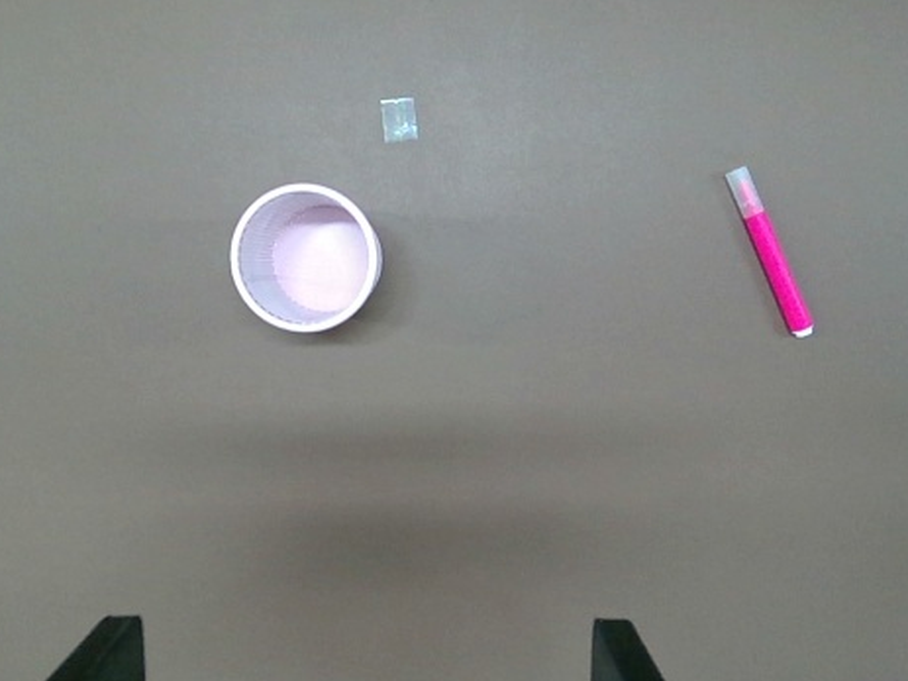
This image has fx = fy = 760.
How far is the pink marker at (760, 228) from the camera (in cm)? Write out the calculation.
True span ≈ 13.1 cm
Edges: (735, 169), (805, 335)
Span in pixels = √((805 - 735)² + (335 - 169)²) = 180 px
Distance = focal length · true span / span in pixels = 760 · 13.1 / 180 = 55.3 cm
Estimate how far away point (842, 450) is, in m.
0.566
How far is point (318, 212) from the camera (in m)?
0.539
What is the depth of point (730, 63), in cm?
52.9
